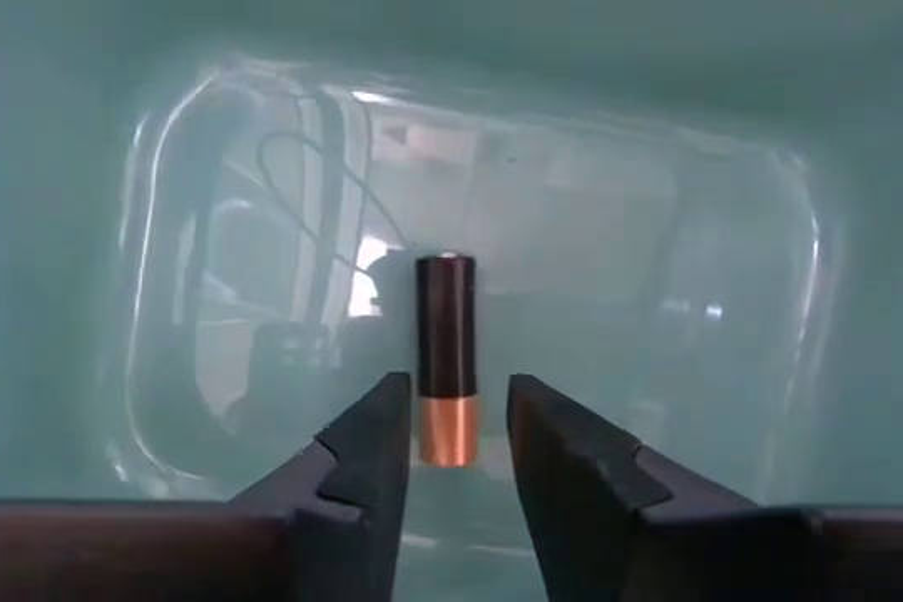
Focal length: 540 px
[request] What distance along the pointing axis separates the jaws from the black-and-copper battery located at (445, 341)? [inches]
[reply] The black-and-copper battery located at (445, 341): 0.5 in.
